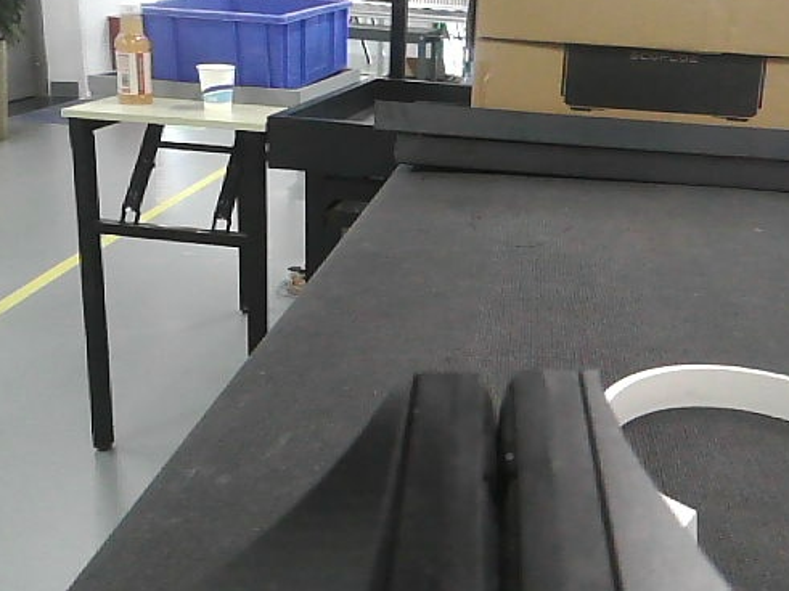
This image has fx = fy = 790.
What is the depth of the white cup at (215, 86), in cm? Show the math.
Actual size ≈ 8.6 cm
Endpoints: (215, 65), (215, 111)
Apparent size = 111 - 65 = 46 px
Depth = focal length · actual size / apparent size = 790 · 8.6 / 46 = 147.7 cm
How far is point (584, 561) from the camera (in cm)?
7.4
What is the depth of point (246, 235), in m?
1.482
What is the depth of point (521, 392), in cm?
10.1
